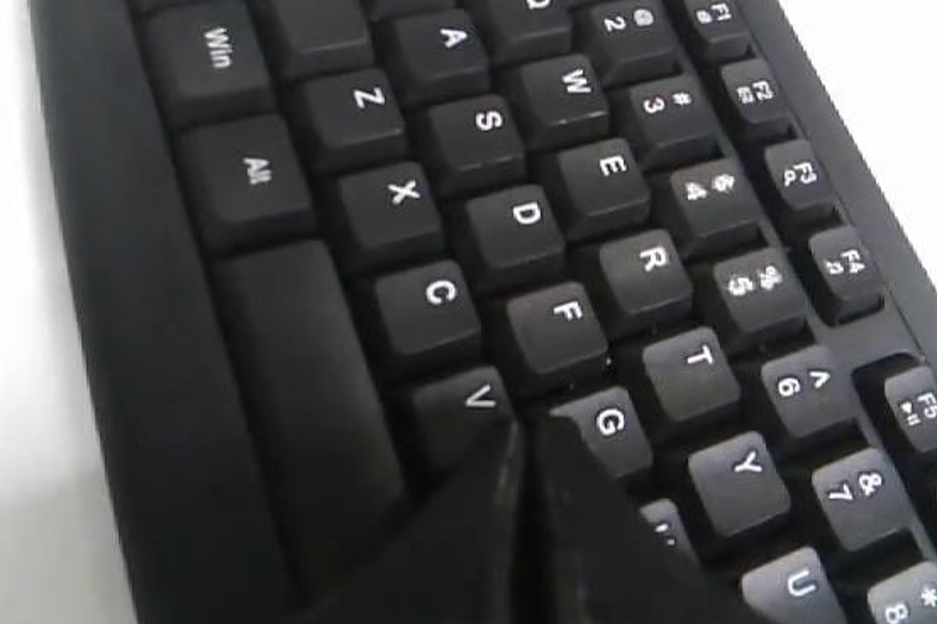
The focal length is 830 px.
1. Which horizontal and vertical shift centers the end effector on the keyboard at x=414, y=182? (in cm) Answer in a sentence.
Depth aside, aligning with the keyboard at x=414, y=182 needs a move of 1.9 cm to the left and 4.1 cm up.
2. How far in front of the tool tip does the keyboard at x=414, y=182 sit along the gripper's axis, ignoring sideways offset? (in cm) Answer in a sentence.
Along the tool axis, the keyboard at x=414, y=182 sits beyond the tool tip by 3.9 cm.
